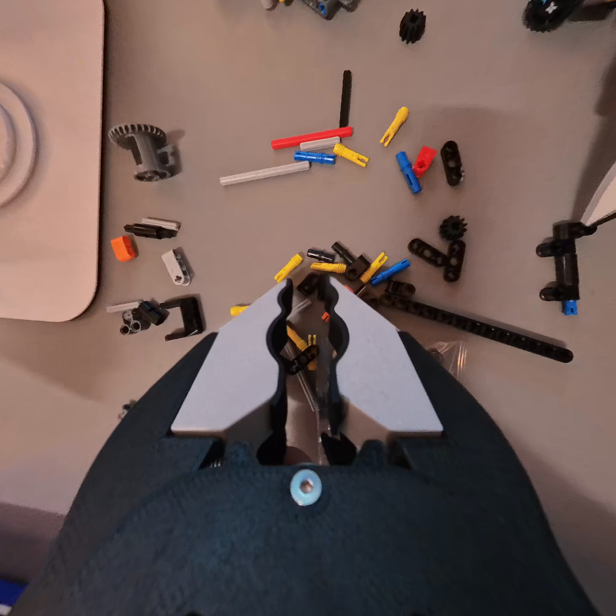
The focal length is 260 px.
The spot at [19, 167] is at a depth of 16.7 cm.
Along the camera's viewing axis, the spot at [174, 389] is 7.3 cm out.
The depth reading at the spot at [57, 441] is 18.0 cm.
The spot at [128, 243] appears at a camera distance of 16.6 cm.
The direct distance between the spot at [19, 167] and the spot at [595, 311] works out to 35.6 cm.
